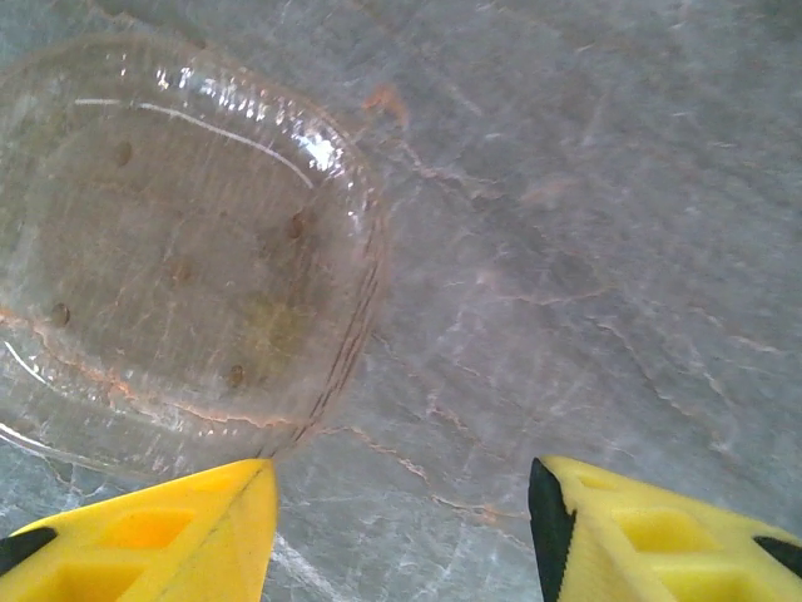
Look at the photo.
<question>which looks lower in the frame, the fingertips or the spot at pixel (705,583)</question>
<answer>the spot at pixel (705,583)</answer>
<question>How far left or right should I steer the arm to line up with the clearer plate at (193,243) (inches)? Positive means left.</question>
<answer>3</answer>
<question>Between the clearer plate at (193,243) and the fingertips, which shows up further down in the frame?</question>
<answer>the fingertips</answer>
